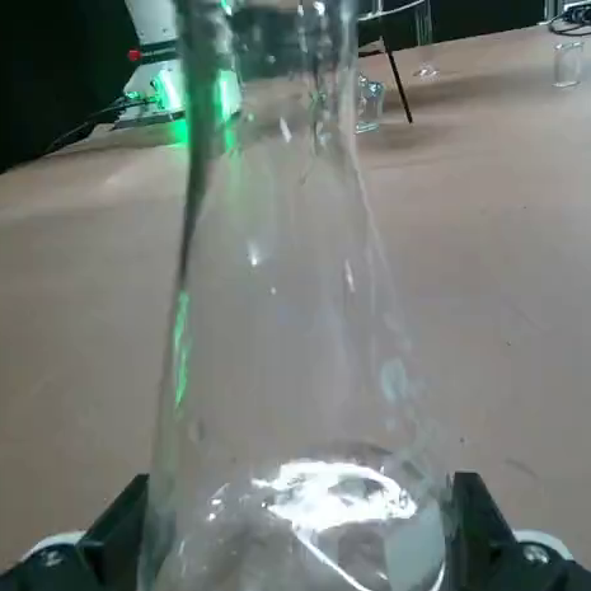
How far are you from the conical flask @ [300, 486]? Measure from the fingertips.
0.004 meters
